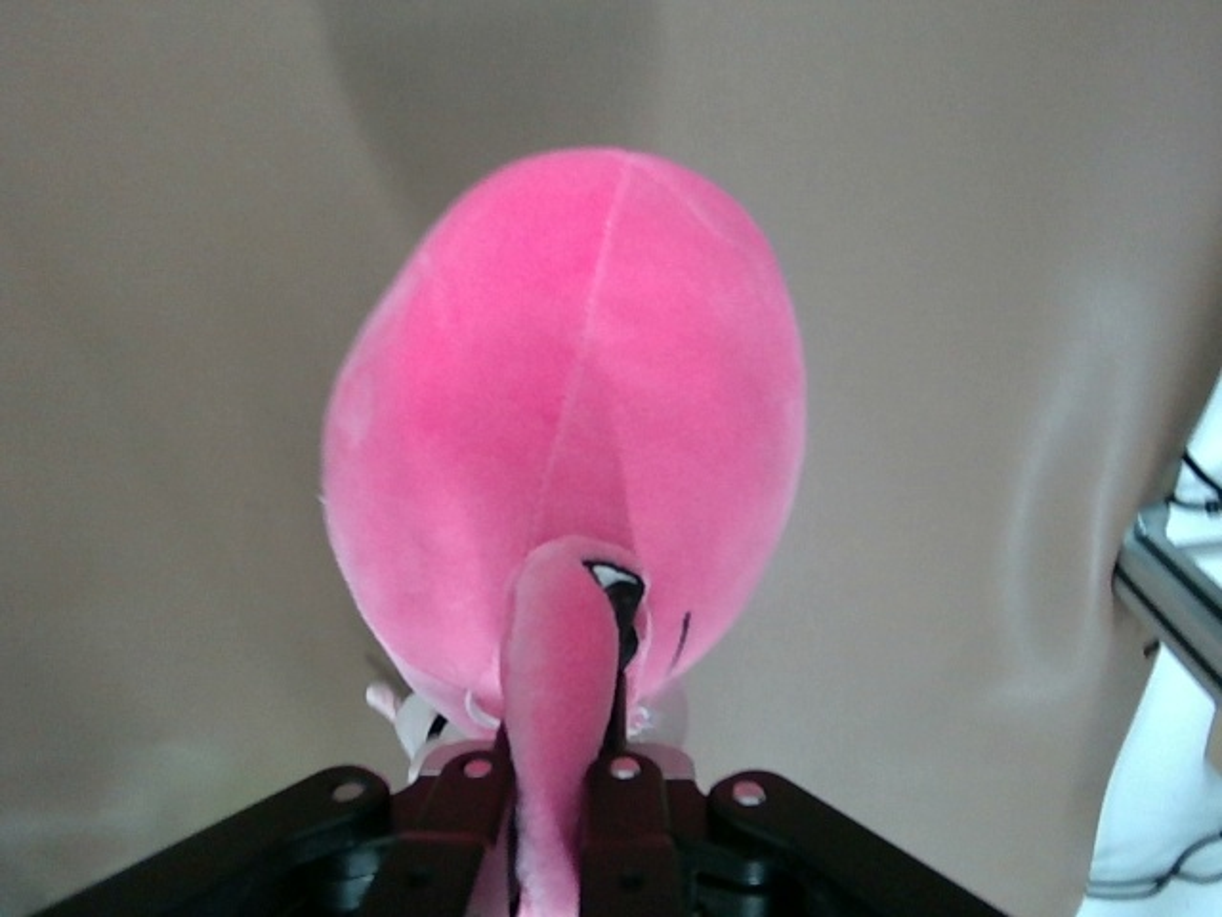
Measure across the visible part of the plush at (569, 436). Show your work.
True size: about 14.3 cm
Endpoints: (425, 698), (710, 183)
Size in the image = sqrt((710 - 425)^2 + (698 - 183)^2) = 589 px
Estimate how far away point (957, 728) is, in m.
0.65
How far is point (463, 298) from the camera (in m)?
0.17
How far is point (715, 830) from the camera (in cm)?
10.9
